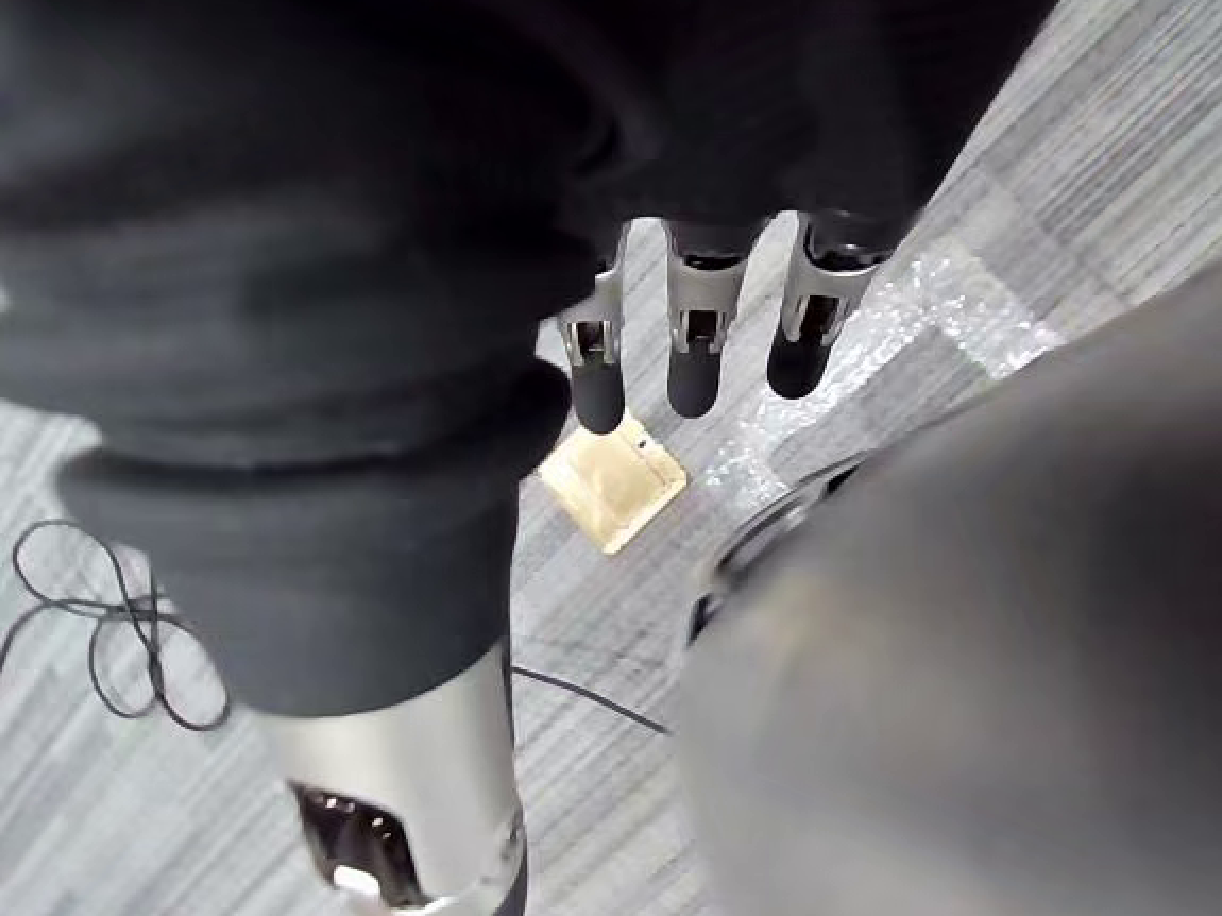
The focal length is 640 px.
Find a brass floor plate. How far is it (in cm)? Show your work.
Location: (617, 481)
Opposite edges: (572, 515), (649, 438)
Apparent size = sqrt((649 - 572)^2 + (515 - 438)^2) = 109 px
Real size: about 10.6 cm
Distance = focal length * real size / apparent size = 640 * 10.6 / 109 = 62.2 cm
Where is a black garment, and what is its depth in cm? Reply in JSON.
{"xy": [309, 183], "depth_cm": 3.7}
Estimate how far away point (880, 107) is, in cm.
6.7
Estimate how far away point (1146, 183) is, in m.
0.534
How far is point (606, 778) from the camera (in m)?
0.629
